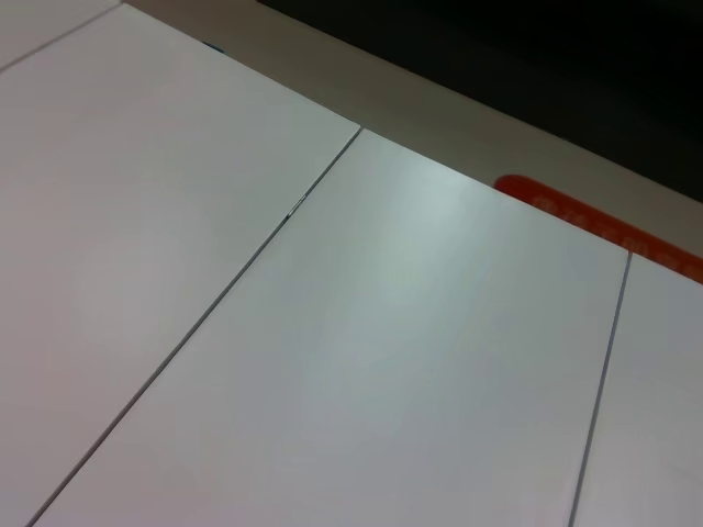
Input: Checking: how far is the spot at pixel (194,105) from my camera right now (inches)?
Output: 34.0 in
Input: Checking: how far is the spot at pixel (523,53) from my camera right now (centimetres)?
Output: 214.3 cm
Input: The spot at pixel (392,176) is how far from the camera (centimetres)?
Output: 87.4 cm
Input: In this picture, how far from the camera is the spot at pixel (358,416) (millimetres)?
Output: 637 mm
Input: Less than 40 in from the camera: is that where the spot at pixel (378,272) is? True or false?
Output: true
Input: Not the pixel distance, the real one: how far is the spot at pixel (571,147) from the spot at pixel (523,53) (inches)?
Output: 16.2 in
